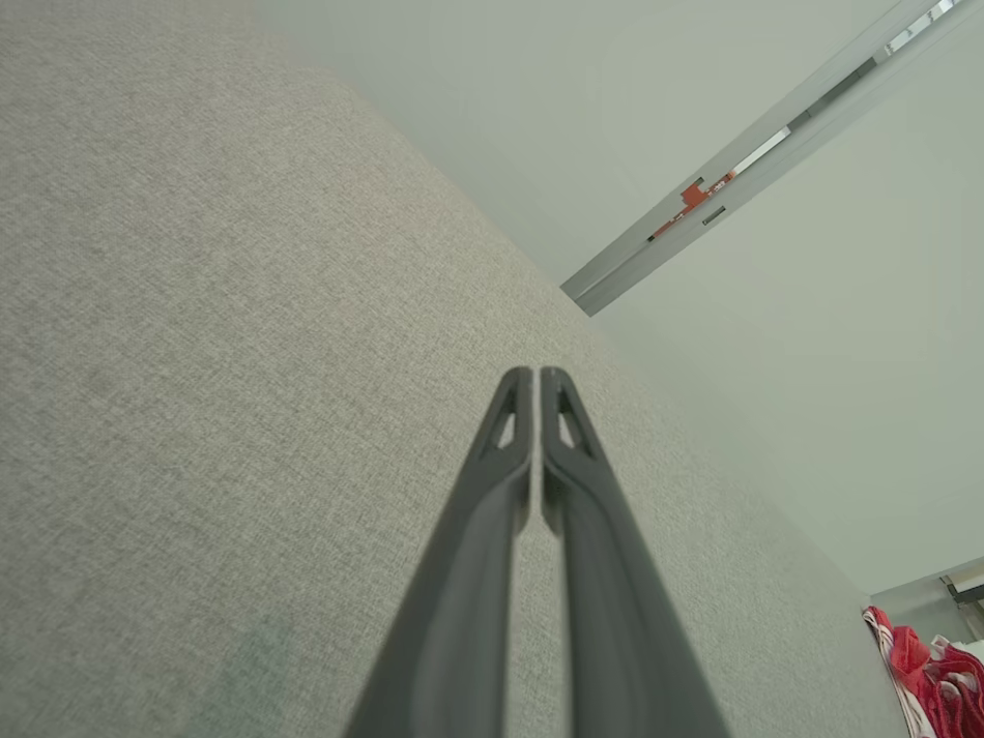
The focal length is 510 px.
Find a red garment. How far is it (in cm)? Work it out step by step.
Pixel: (936, 669)
Edges: (916, 699), (975, 658)
Size in the image = sqrt((975 - 916)^2 + (699 - 658)^2) = 72 px
Actual size ≈ 7.1 cm
Distance = focal length * actual size / size in the image = 510 * 7.1 / 72 = 50.3 cm
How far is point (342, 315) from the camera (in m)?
0.240
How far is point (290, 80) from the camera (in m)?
0.342
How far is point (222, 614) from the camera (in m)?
0.146
